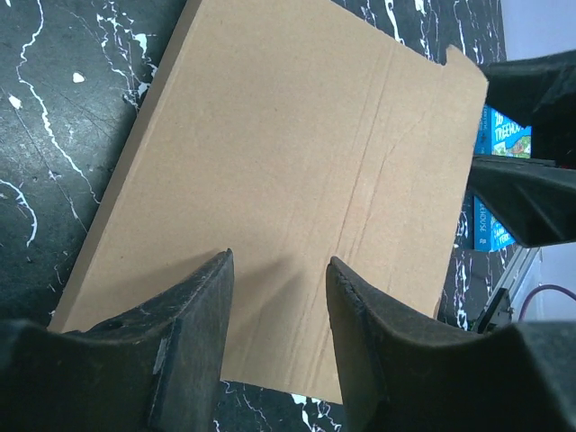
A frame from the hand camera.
Can you tell how far the point at column 248, row 33 is from the camera, in inches?

6.4 inches.

In this image, which is closer: the point at column 294, row 217 or the point at column 96, row 404?

The point at column 96, row 404.

distance camera the point at column 509, row 373
Report lengths in inches.

1.3 inches.

Does the point at column 411, row 21 lie beyond 6 inches of the camera?

Yes.

Which is closer to the camera if you compare the point at column 301, row 37 and the point at column 33, row 168?

The point at column 33, row 168.

